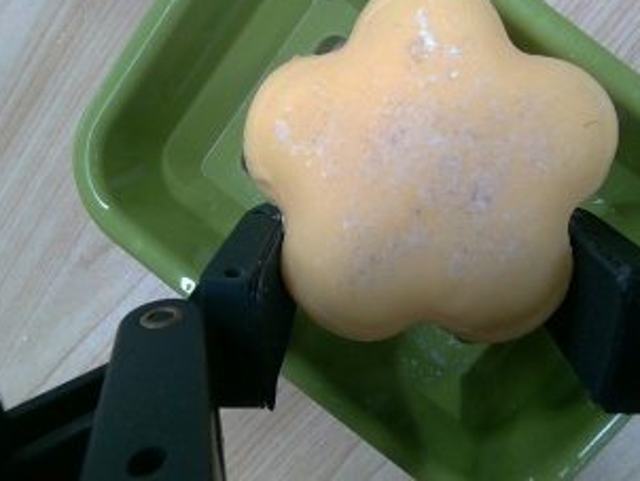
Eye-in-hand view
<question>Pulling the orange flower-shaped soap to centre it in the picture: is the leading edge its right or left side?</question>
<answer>left</answer>
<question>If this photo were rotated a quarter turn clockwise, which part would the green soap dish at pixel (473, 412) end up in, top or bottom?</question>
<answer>bottom</answer>
